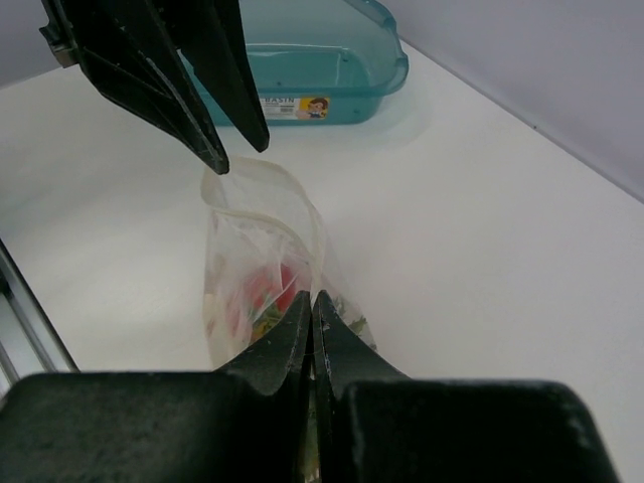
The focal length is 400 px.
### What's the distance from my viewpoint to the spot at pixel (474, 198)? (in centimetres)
54.3 cm

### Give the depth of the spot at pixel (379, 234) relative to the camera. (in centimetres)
50.0 cm

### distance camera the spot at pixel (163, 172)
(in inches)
20.6 in

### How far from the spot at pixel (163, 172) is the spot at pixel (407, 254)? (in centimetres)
33.6 cm

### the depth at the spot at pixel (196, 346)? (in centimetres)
41.3 cm

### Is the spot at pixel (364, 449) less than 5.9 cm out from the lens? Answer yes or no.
yes

